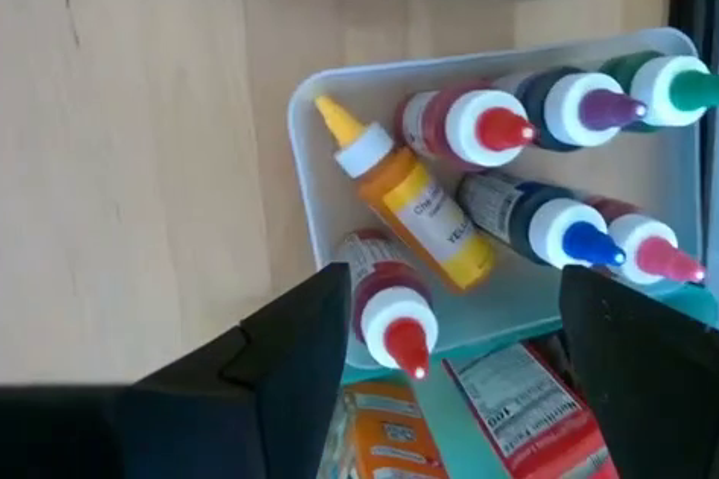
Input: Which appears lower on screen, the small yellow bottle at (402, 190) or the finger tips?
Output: the finger tips
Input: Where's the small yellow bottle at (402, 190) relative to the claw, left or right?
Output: left
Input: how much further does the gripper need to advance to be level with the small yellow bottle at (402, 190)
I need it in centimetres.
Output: 12.7 cm
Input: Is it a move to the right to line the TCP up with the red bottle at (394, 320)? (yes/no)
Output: no
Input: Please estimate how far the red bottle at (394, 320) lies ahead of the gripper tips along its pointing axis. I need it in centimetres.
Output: 5.9 cm
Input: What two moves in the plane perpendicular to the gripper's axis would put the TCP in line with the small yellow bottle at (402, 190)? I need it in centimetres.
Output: 1.7 cm left / 2.2 cm down
